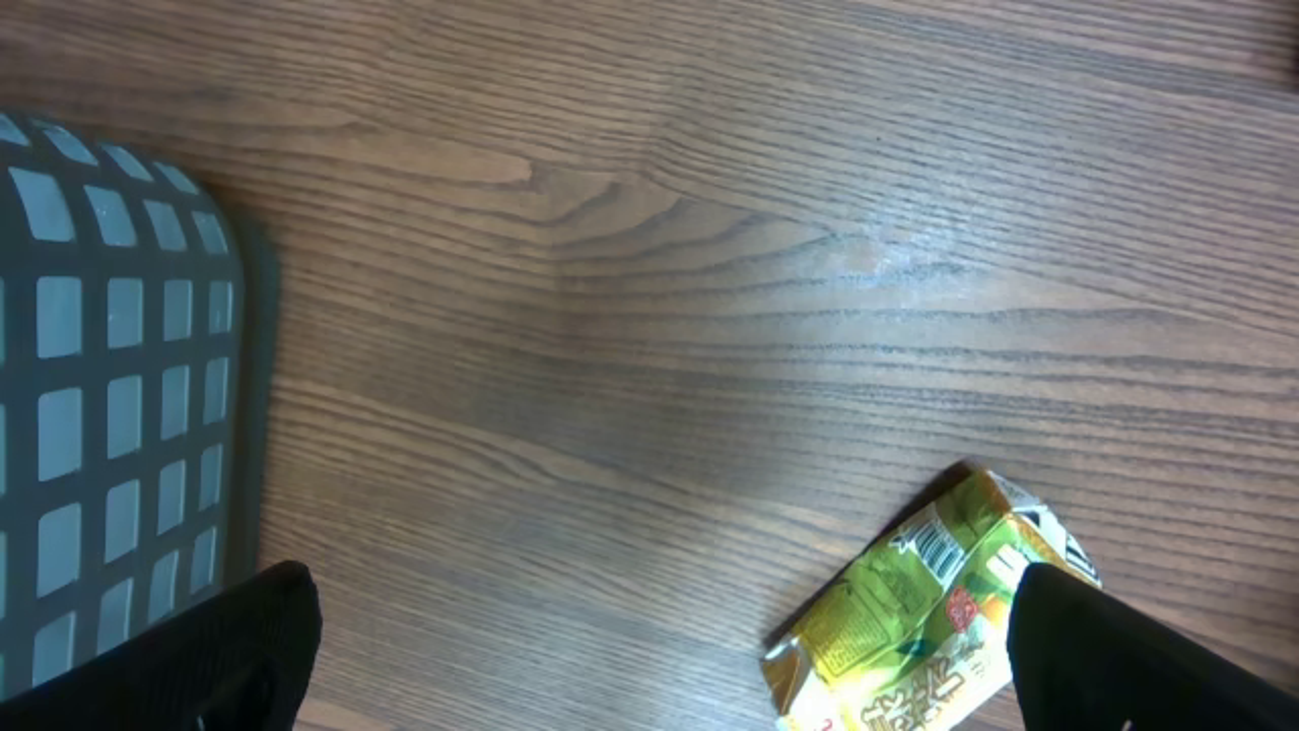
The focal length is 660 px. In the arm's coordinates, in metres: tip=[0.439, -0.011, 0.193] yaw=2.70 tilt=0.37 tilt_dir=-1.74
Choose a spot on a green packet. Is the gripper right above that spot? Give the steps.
Green packet: at (885, 662)
Spot straight below the gripper: (695, 397)
Offset right in the picture ≈ 0.079 m
Offset up in the picture ≈ -0.097 m
Picture right, in the arm's axes = (cos(yaw), sin(yaw)) = (cos(2.70), sin(2.70)) = (-0.904, 0.427)
Picture up, in the arm's axes = (-sin(yaw), cos(yaw)) = (-0.427, -0.904)
Move = offset right * picture right + offset up * picture up = 0.079 * (-0.904, 0.427) + (-0.097) * (-0.427, -0.904) = (-0.030, 0.121) m
New position = tip + move = (0.439, -0.011) + (-0.030, 0.121) = (0.409, 0.110) m
Length of the move = sqrt((-0.030)^2 + 0.121^2) = 0.125 m
Lined up (within 0.02 m)? 0.125 >= 0.02, so no
